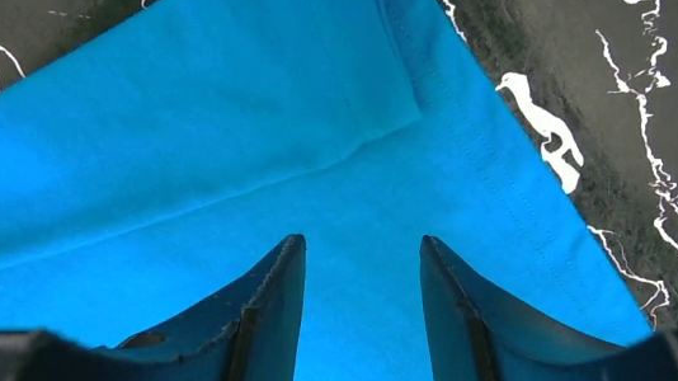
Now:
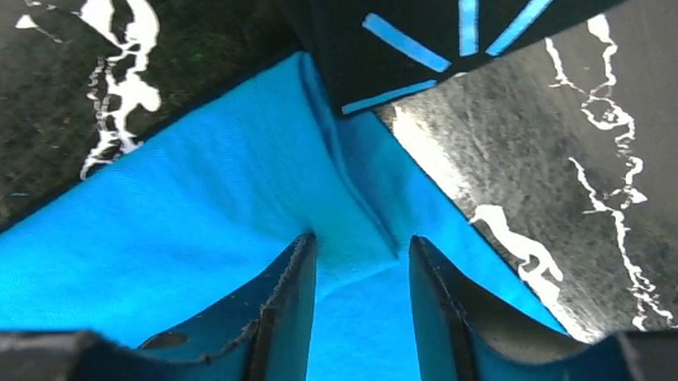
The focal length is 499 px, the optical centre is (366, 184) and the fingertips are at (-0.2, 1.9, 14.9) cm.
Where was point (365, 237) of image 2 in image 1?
[396, 93]
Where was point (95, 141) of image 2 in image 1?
out of view
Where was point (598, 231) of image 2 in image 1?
[621, 115]
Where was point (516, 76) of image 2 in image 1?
out of view
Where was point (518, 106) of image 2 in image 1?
out of view
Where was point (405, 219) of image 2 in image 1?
[435, 79]
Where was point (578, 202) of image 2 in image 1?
[602, 80]
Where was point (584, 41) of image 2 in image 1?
out of view
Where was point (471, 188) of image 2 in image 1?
[499, 53]
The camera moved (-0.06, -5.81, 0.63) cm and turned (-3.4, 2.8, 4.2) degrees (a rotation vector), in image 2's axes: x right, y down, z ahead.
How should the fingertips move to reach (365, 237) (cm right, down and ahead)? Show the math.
Same point in image 1: (396, 93)
Lens distortion: small
With the camera's turn undone = (396, 93) rotated by (3.4, -2.8, -4.2) degrees = (364, 61)
Disparity in y = 61 − 237 = -176 px
Pixels from centre = 61 − 184 = -123 px
Depth = (focal length × move down − pixels from centre × move ahead) ÷ disparity = (499 × (-5.81) − (-123) × 0.63) ÷ (-176) = (-2899.19 − (-77.49)) ÷ (-176) = -2821.7 ÷ (-176) = 16.0 cm
Right of the camera = (x − centre x) × depth ÷ focal length = (365 − 366) × 16.0 ÷ 499 = 0.0 cm
Down from the camera = (y − centre y) × depth ÷ focal length = (237 − 184) × 16.0 ÷ 499 = 1.7 cm
Offset = (right, down, depth) − fingertips = (0.0, 1.7, 16.0) − (-0.2, 1.9, 14.9) = (0.2, -0.2, 1.1) cm
Between the fingers? maybe
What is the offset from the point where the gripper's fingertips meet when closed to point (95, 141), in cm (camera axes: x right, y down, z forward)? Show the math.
Same point in image 1: out of view, so can't triangulate
Depth by eye ≈ 13.8 cm
Right of the camera = (x − centre x) × depth ÷ focal length = (95 − 366) × 13.8 ÷ 499 = -7.5 cm
Down from the camera = (y − centre y) × depth ÷ focal length = (141 − 184) × 13.8 ÷ 499 = -1.2 cm
Offset = (right, down, depth) − fingertips = (-7.5, -1.2, 13.8) − (-0.2, 1.9, 14.9) = (-7.3, -3.1, -1.1) cm
Between the fingers? no
